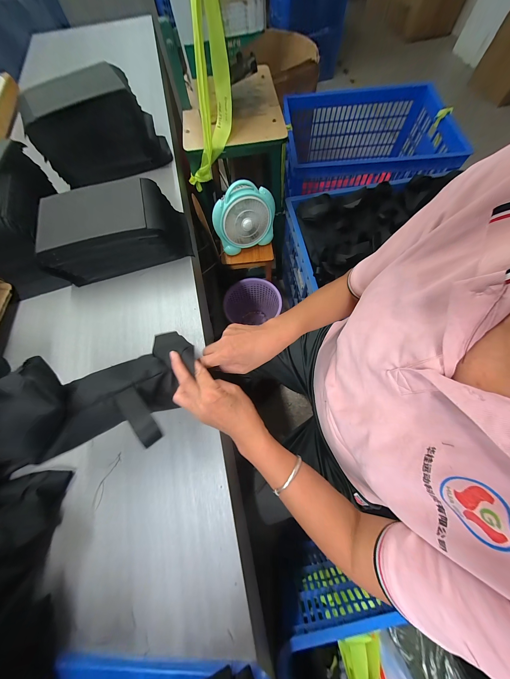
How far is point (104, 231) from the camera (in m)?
0.446
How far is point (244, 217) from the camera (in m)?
0.793
